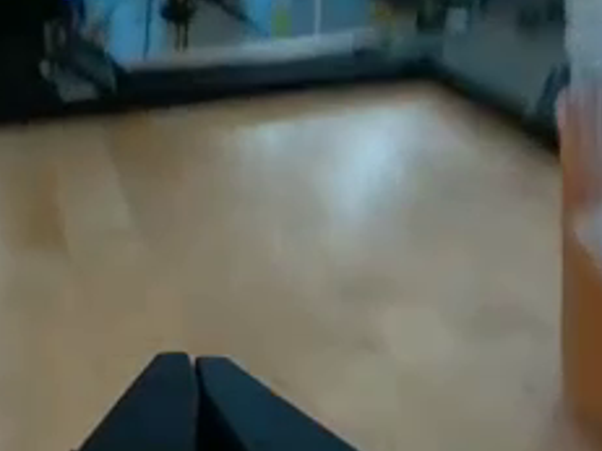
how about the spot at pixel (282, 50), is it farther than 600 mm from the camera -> yes
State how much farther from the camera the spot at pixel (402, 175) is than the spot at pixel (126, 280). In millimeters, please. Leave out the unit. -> 142
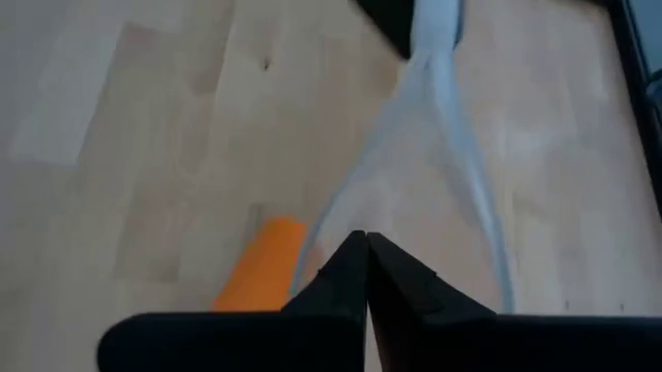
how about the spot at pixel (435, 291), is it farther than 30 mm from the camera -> yes
